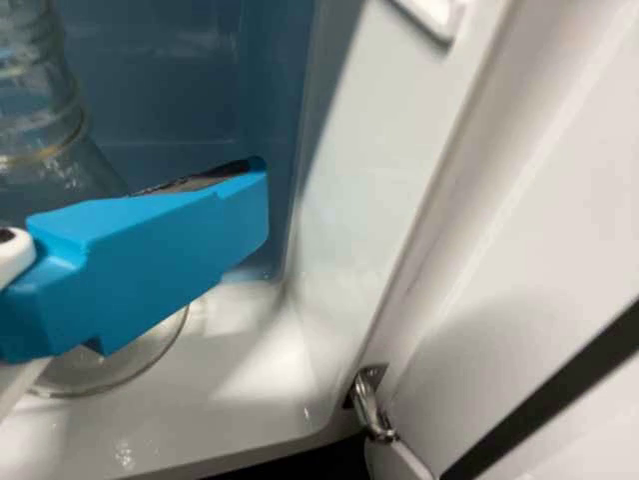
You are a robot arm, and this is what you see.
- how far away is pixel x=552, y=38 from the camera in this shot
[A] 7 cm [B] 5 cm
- A
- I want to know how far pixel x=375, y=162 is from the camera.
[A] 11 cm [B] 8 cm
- A
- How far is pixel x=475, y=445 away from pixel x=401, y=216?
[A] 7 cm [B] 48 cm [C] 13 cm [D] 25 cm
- A
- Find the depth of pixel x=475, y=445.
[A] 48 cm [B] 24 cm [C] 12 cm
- C
